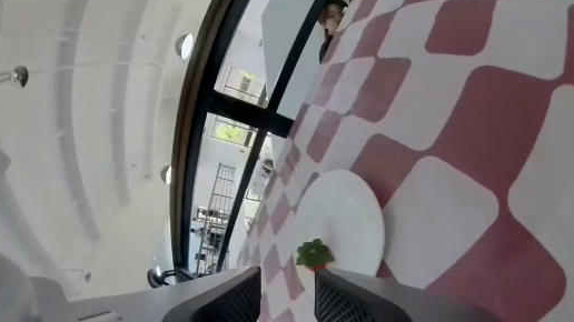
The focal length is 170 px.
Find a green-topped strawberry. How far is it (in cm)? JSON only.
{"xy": [315, 253], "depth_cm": 16.7}
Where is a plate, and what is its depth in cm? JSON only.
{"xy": [348, 218], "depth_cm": 17.4}
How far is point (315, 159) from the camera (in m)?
0.264
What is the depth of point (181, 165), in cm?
44.2
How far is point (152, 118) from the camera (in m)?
3.696
